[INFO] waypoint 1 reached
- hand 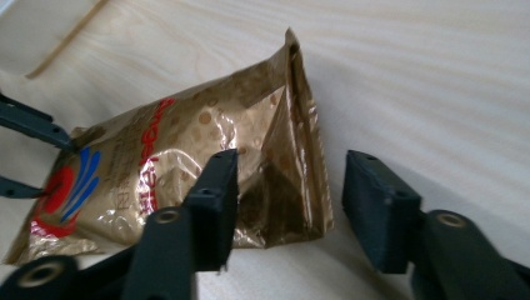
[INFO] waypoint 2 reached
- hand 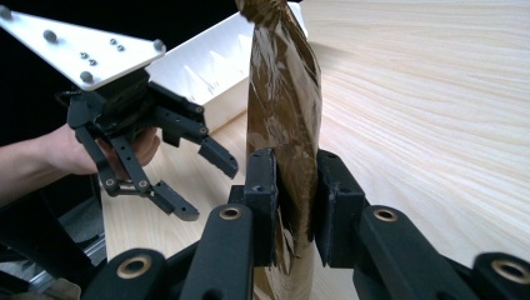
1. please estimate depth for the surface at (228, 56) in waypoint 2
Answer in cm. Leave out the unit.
47.2
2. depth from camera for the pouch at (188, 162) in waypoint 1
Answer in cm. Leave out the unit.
12.4
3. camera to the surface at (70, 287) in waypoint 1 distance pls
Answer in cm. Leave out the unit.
5.0
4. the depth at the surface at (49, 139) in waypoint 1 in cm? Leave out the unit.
15.6
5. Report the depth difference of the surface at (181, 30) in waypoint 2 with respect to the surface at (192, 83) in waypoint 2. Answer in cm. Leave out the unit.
55.5
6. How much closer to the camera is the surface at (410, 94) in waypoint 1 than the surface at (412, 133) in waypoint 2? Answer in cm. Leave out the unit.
13.3
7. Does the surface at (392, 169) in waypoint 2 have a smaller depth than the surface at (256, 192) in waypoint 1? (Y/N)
N
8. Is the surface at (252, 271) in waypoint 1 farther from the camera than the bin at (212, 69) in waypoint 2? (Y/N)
N
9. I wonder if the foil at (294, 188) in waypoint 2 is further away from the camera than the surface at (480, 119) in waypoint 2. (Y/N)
N
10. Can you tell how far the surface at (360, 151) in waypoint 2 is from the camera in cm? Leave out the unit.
27.0
